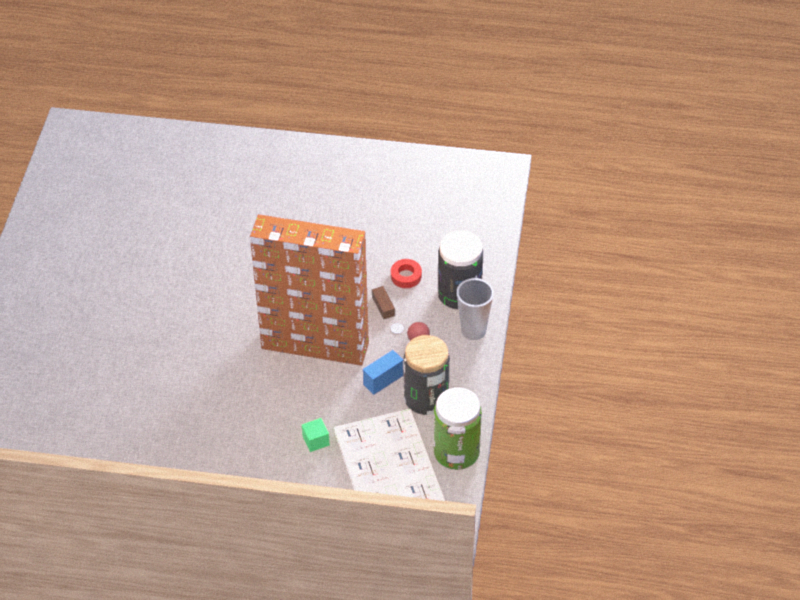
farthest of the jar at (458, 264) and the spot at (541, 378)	The spot at (541, 378).
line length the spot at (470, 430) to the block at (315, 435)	28 centimetres.
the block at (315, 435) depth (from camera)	320 centimetres.
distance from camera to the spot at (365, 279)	322 centimetres.
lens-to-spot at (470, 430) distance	311 centimetres.
